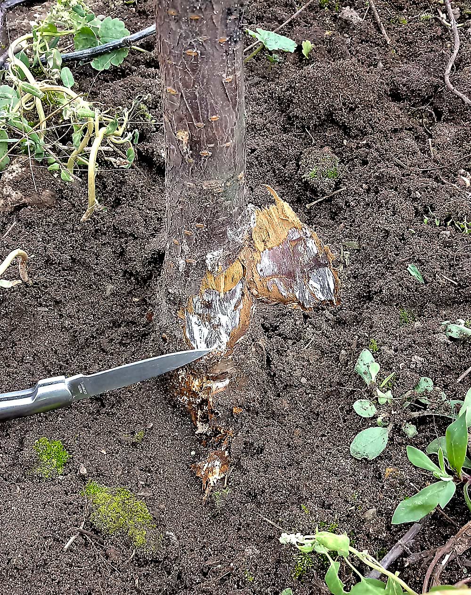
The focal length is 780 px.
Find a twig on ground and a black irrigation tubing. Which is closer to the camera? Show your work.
Twig on ground: pixel (399, 547), depth ≈ 41.5 cm
Black irrigation tubing: pixel (106, 46), depth ≈ 60.1 cm
Comparison: 41.5 < 60.1
Closer: twig on ground
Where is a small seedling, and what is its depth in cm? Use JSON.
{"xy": [392, 410], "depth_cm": 45.8}
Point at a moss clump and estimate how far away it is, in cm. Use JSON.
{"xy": [119, 513], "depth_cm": 43.5}
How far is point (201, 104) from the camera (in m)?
0.388
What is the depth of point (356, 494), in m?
0.436
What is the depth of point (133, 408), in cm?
47.1
